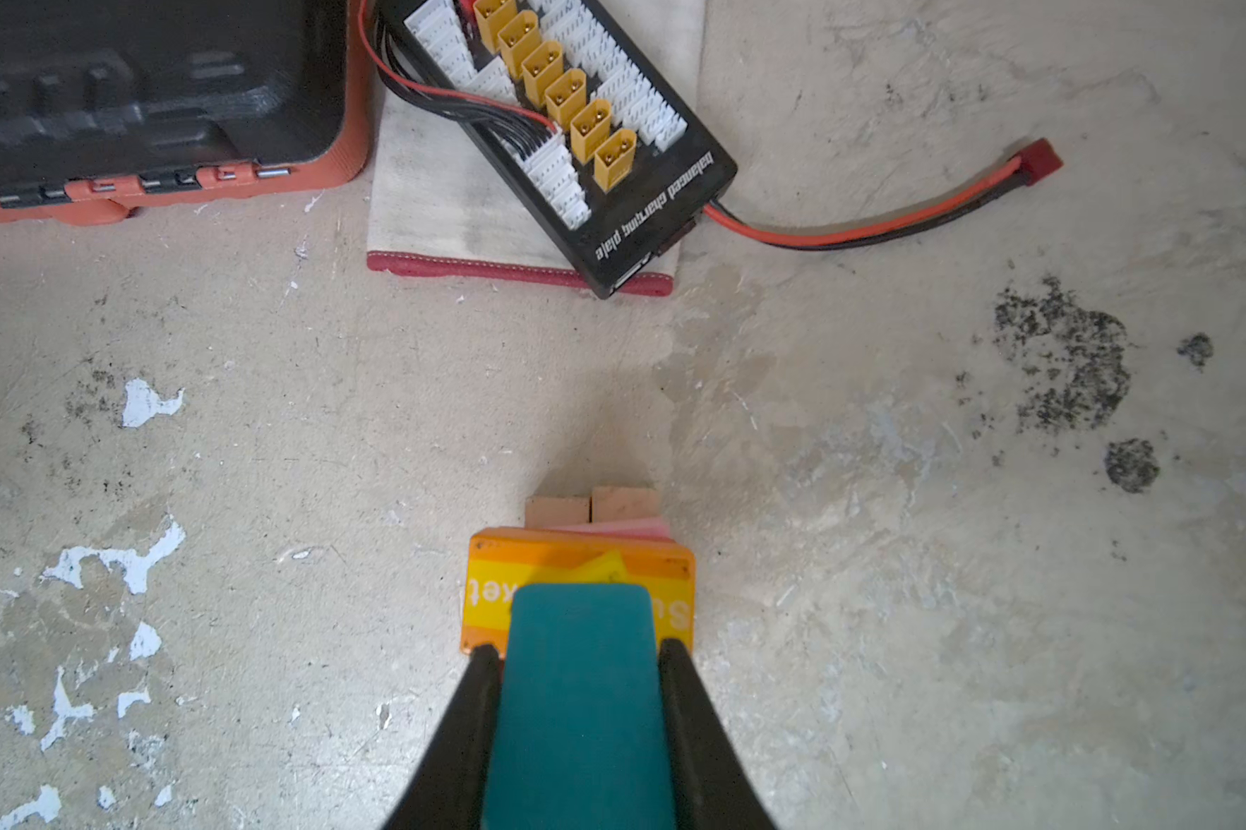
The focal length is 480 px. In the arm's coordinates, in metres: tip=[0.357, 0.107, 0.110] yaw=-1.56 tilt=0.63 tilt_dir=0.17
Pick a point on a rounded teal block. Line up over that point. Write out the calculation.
Rounded teal block: at (579, 701)
Where the gripper would land: (561, 676)
Offset right in the picture ≈ 0.005 m
Offset up in the picture ≈ 0.003 m
Picture right, in the arm's axes = (cos(yaw), sin(yaw)) = (cos(-1.56), sin(-1.56)) = (0.011, -1.000)
Picture up, in the arm's axes = (-sin(yaw), cos(yaw)) = (1.000, 0.011)
Move = offset right × picture right + offset up × picture up = 0.005 × (0.011, -1.000) + 0.003 × (1.000, 0.011) = (0.003, -0.005) m
Target = tip + move = (0.357, 0.107) + (0.003, -0.005) = (0.360, 0.102) m
Length of the move = √(0.003² + (-0.005)²) = 0.006 m
Lined up before moving (within 0.02 m)? 0.006 < 0.02, so yes
